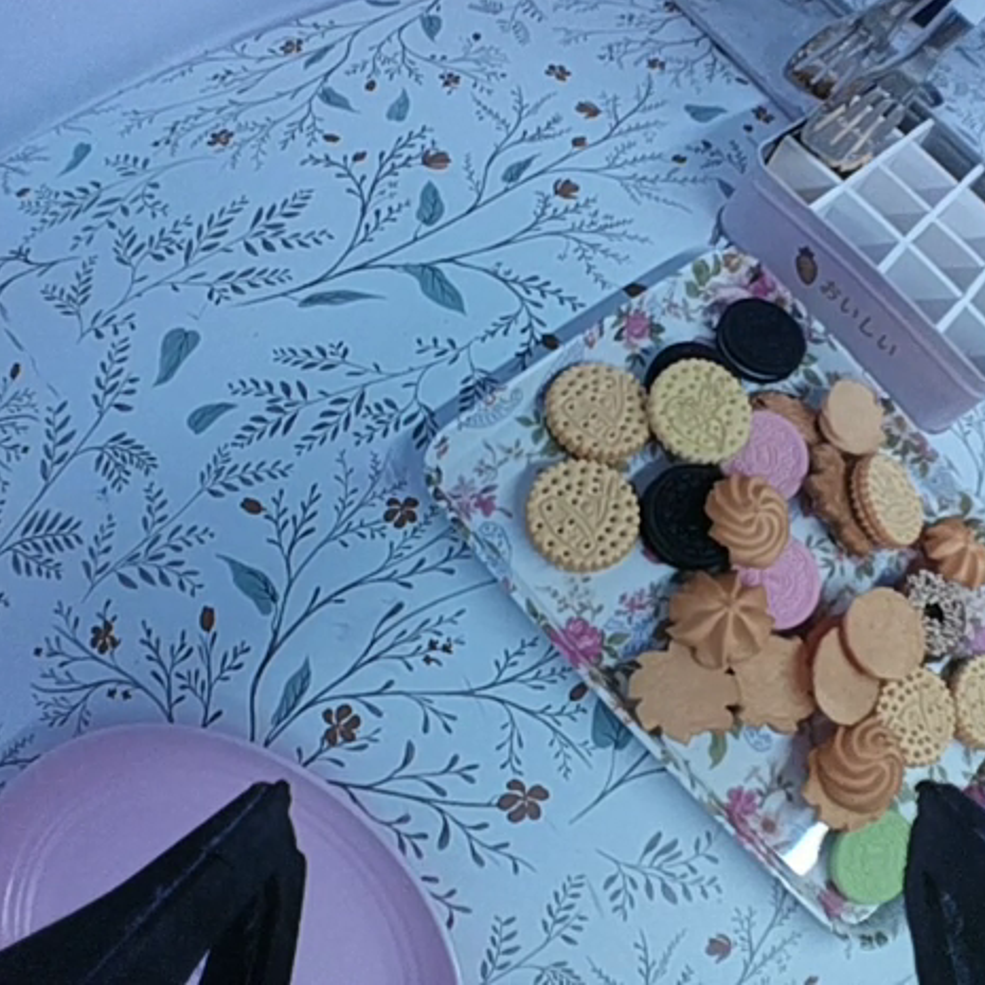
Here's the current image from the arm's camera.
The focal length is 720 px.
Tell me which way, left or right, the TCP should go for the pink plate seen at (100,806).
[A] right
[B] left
B
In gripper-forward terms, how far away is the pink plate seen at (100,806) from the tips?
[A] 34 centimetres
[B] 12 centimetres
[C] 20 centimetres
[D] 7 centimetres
D
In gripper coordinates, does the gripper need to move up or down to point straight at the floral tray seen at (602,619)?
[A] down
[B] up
A
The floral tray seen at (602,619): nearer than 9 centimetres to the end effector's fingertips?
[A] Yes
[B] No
B
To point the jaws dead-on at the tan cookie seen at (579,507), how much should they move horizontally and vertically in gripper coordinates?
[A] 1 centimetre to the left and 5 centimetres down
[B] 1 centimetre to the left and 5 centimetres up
A
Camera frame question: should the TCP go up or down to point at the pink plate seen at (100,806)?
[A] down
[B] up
A
